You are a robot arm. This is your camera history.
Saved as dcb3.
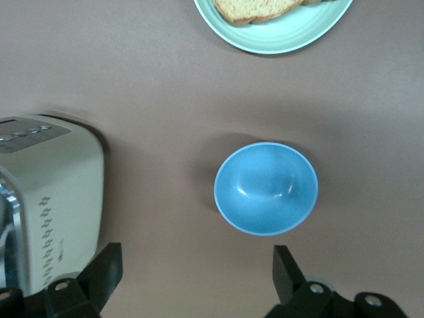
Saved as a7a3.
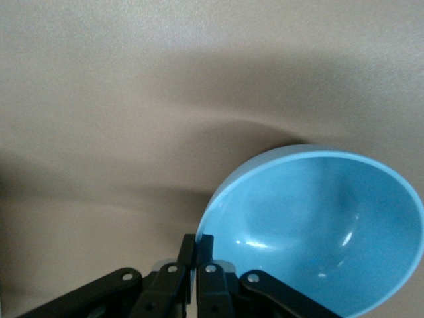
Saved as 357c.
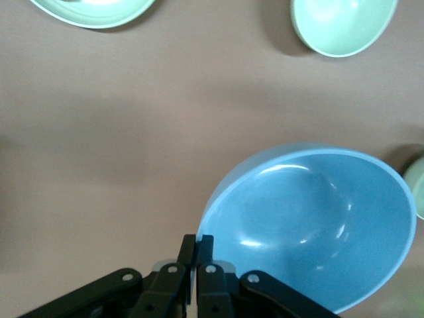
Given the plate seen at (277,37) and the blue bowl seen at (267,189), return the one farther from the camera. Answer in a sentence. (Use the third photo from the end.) Of the two, the plate seen at (277,37) and the blue bowl seen at (267,189), the farther is the blue bowl.
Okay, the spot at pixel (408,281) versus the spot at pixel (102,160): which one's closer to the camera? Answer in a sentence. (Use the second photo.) When the spot at pixel (408,281) and the spot at pixel (102,160) are compared by distance to the camera, the closer is the spot at pixel (102,160).
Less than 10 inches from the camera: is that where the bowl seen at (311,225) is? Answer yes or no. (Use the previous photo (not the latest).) Yes
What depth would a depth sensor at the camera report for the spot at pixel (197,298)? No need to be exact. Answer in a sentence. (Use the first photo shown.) In camera coordinates, the spot at pixel (197,298) has a depth of 19 inches.
